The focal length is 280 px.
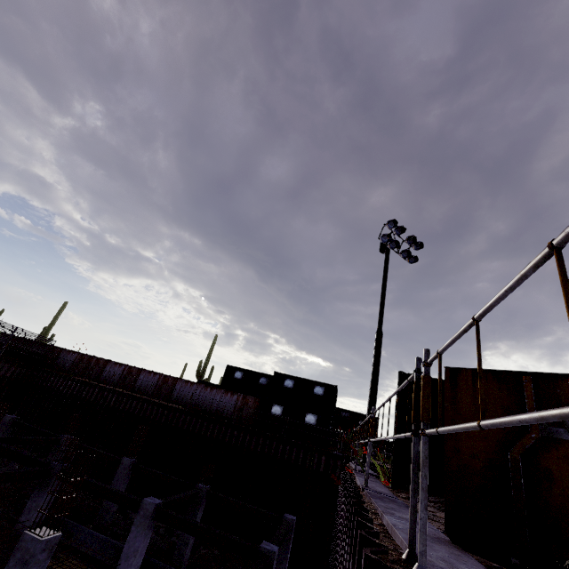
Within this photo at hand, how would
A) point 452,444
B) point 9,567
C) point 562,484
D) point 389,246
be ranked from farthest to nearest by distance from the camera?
point 389,246
point 9,567
point 452,444
point 562,484

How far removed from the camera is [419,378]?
2.46 meters

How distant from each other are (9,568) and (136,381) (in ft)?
70.3

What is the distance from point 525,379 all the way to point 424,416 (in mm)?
1645

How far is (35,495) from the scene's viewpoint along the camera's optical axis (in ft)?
39.6

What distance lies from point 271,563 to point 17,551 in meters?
7.38

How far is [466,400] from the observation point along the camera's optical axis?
10.3 feet

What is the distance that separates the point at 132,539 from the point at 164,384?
1627cm

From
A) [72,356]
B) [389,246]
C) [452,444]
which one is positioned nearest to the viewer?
[452,444]

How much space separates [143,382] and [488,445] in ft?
95.7

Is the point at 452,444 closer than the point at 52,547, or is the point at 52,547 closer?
the point at 452,444

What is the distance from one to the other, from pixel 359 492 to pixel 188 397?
78.1ft

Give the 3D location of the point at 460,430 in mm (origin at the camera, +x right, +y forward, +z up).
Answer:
(890, 1435, -737)

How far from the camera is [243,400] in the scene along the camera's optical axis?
2431 centimetres

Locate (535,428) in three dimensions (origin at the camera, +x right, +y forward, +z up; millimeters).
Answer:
(2329, 2639, -1340)

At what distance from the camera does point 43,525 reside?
7.12 meters

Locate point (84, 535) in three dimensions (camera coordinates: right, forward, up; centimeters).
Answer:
(-901, 1284, -1134)

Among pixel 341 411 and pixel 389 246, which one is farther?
pixel 341 411

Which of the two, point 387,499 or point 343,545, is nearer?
point 343,545

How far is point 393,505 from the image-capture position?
3955mm

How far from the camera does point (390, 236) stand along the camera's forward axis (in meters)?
14.7

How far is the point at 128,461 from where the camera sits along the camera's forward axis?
16781mm

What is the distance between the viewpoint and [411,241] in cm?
1573
